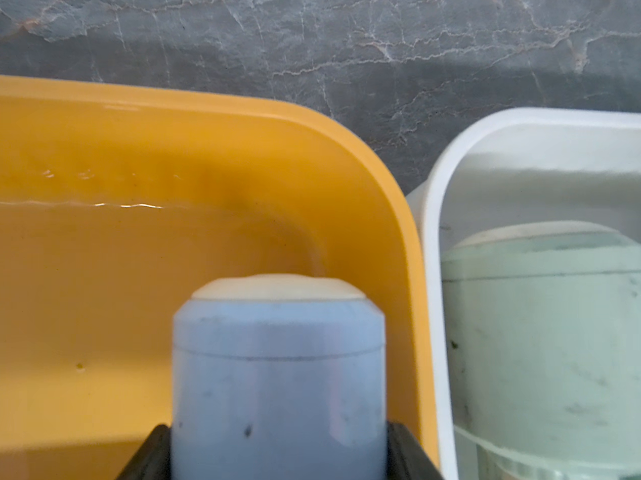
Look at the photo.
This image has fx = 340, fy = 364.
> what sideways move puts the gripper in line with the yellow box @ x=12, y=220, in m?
Left 0.112 metres.
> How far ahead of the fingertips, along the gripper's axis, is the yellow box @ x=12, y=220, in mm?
74 millimetres.
